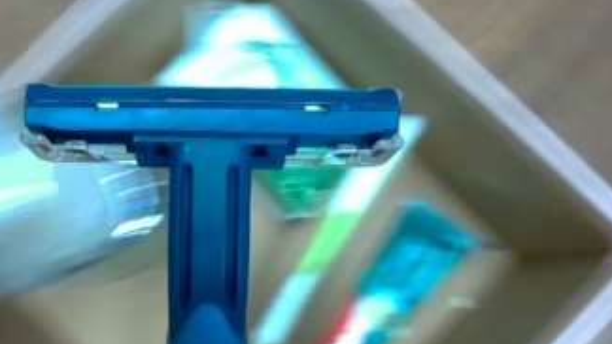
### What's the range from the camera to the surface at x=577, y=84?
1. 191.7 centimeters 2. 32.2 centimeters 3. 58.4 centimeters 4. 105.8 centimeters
2

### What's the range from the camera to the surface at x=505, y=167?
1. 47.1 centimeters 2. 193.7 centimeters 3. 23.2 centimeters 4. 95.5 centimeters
3

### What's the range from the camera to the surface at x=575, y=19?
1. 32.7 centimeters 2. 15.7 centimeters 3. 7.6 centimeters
1

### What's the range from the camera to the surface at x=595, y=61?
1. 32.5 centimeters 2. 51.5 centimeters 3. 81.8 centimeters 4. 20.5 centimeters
1

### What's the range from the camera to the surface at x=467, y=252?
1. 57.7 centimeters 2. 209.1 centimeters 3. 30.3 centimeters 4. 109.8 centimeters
3

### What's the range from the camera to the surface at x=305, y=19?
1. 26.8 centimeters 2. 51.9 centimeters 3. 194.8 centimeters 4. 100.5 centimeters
1

